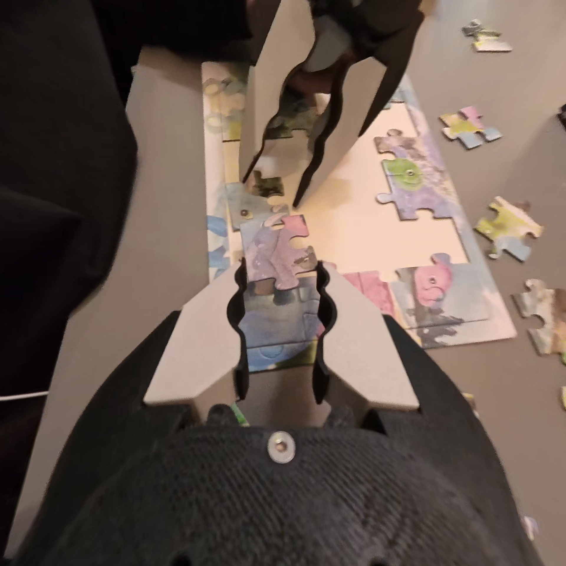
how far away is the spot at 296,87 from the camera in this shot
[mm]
206
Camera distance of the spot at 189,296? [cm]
16.6
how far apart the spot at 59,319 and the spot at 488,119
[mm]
414
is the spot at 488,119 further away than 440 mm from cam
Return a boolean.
False
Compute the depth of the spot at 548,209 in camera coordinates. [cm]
21.4
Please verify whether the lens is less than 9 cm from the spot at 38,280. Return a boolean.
False
